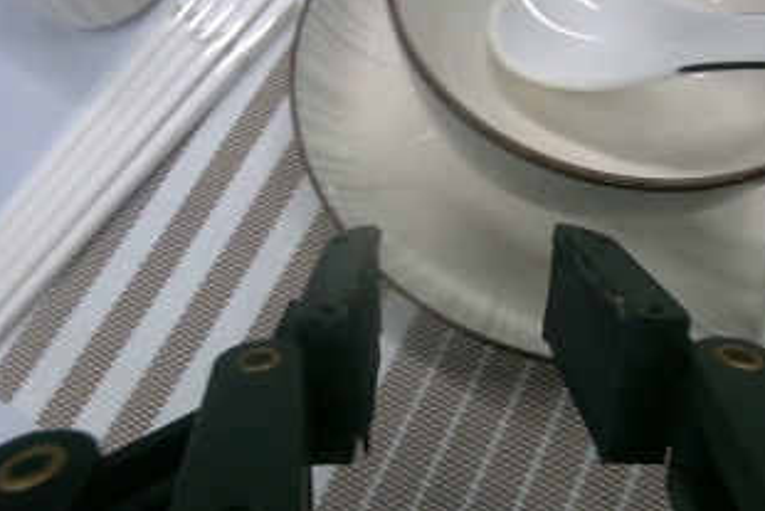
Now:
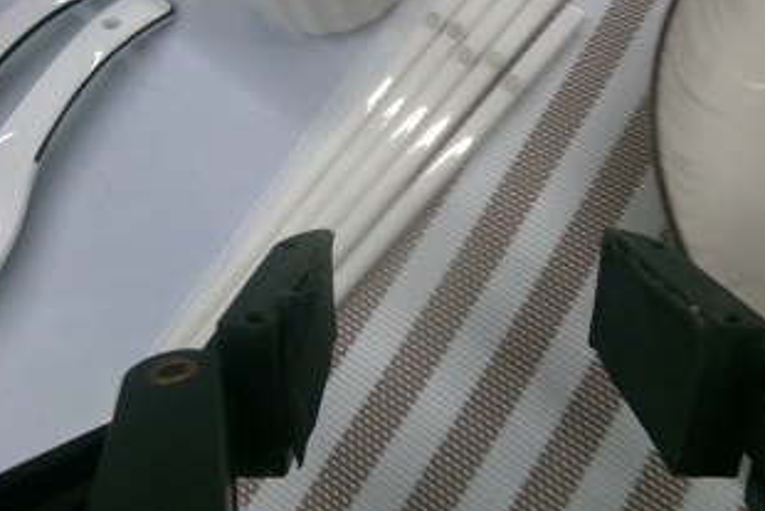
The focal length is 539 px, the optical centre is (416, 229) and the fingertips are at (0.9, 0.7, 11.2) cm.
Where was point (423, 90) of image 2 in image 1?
[165, 65]
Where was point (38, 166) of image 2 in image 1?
out of view
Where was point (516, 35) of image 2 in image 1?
[241, 18]
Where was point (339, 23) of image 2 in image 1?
[101, 18]
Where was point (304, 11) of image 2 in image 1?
[66, 8]
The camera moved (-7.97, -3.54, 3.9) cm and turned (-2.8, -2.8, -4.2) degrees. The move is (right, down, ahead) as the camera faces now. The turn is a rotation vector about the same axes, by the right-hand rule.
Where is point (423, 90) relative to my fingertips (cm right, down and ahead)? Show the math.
Same point in image 1: (165, 65)
Lens distortion: small
Without the rotation = (165, 65) rotated by (2.8, 2.8, 4.2) degrees = (206, 22)
Shift in x = 206 - 423 = -217 px
Pixels from centre = 206 - 416 = -210 px
Depth = (focal length × move right - pixels from centre × move ahead) / shift = (539 × (-7.97) - (-210) × 3.9) / (-217) = (-4295.83 - (-819)) / (-217) = -3476.83 / (-217) = 16.0 cm
Right of the camera = (x - centre x) × depth / focal length = (423 - 416) × 16.0 / 539 = 0.2 cm
Down from the camera = (y - centre y) × depth / focal length = (90 - 229) × 16.0 / 539 = -4.1 cm
Offset = (right, down, depth) - fingertips = (0.2, -4.1, 16.0) - (0.9, 0.7, 11.2) = (-0.7, -4.8, 4.8) cm
Is that point where the fingertips would close? no
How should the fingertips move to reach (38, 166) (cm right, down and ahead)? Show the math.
Same point in image 1: out of view, so can't triangulate
Estimated depth ≈ 16.1 cm
Right of the camera = (x - centre x) × depth / focal length = (38 - 416) × 16.1 / 539 = -11.3 cm
Down from the camera = (y - centre y) × depth / focal length = (166 - 229) × 16.1 / 539 = -1.9 cm
Offset = (right, down, depth) - fingertips = (-11.3, -1.9, 16.1) - (0.9, 0.7, 11.2) = (-12.2, -2.6, 4.9) cm
Is that point where the fingertips would close? no
